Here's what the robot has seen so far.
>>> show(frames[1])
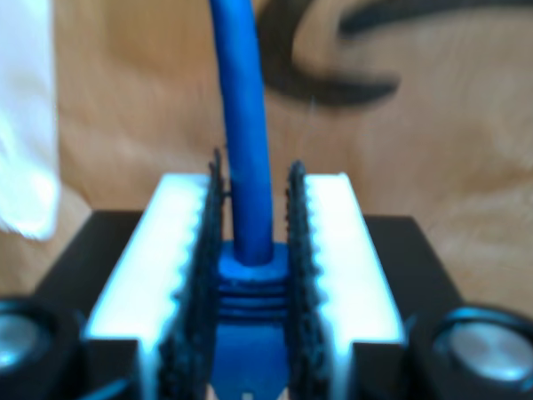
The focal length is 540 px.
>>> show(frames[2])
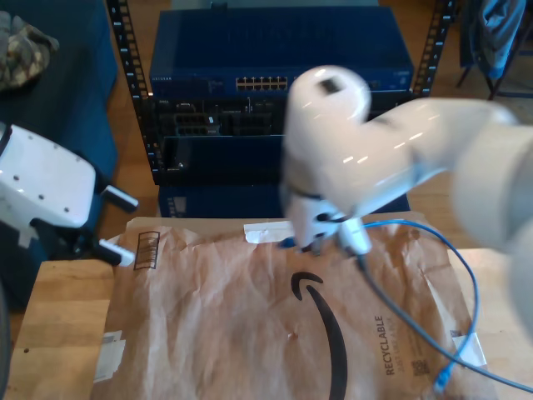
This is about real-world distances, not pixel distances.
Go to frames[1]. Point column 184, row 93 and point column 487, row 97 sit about 11.4 centimeters from each other.
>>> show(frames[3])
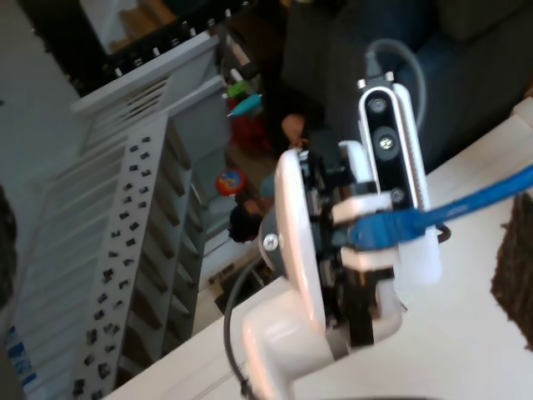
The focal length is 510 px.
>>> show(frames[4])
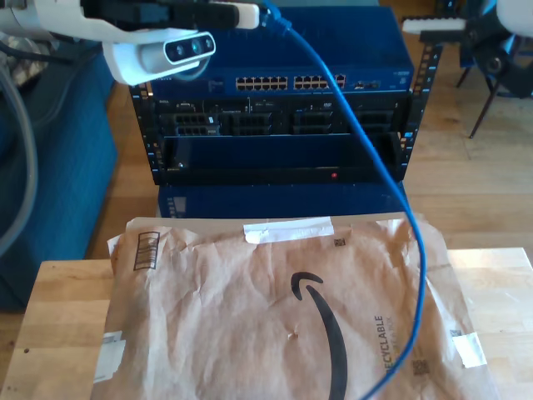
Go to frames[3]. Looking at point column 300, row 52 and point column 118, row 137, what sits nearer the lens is point column 300, row 52.
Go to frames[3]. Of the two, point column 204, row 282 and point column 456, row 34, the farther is point column 204, row 282.
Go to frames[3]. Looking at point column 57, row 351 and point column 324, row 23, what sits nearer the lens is point column 324, row 23.
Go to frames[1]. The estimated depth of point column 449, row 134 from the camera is 20.8 centimeters.
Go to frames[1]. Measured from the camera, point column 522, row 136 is 20.3 centimeters away.
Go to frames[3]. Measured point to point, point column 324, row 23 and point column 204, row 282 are 269.1 centimeters apart.
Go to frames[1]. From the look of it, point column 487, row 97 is 20.1 centimeters from the camera.
